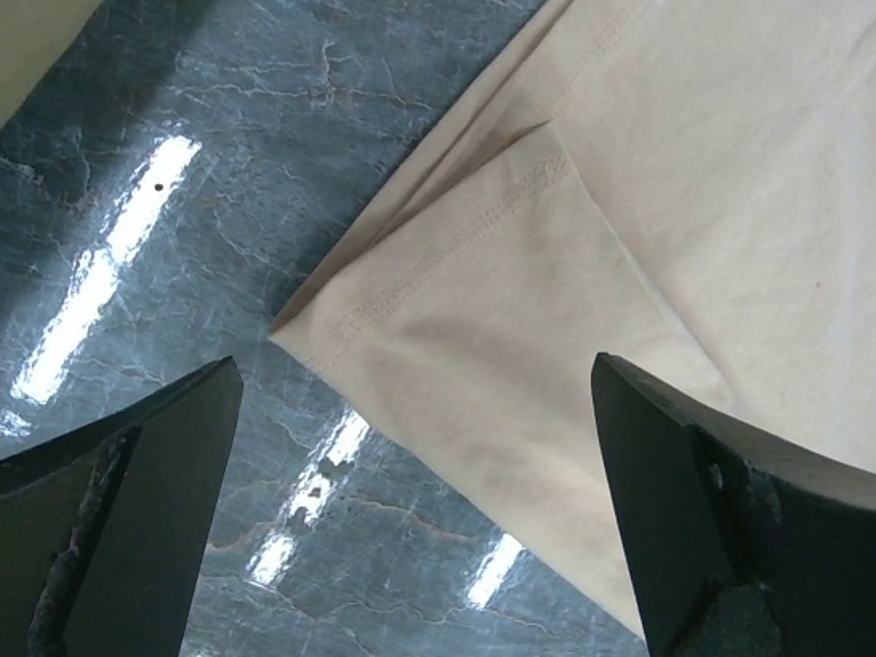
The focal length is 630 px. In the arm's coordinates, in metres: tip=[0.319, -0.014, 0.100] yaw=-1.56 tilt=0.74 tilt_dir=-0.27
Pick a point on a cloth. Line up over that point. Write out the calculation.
Cloth: at (676, 181)
Spot straight below the gripper: (362, 312)
Error right in the picture ≈ 0.133 m
Error up in the picture ≈ 0.047 m
Picture right, in the arm's axes = (cos(yaw), sin(yaw)) = (cos(-1.56), sin(-1.56)) = (0.011, -1.000)
Picture up, in the arm's axes = (-sin(yaw), cos(yaw)) = (1.000, 0.011)
Move = error right · picture right + error up · picture up = 0.133 · (0.011, -1.000) + 0.047 · (1.000, 0.011) = (0.048, -0.132) m
New position = tip + move = (0.319, -0.014) + (0.048, -0.132) = (0.367, -0.146) m
Distance to move = √(0.048² + (-0.132)²) = 0.140 m
Lined up before the move (within 0.02 m)? 0.140 ≥ 0.02, so no
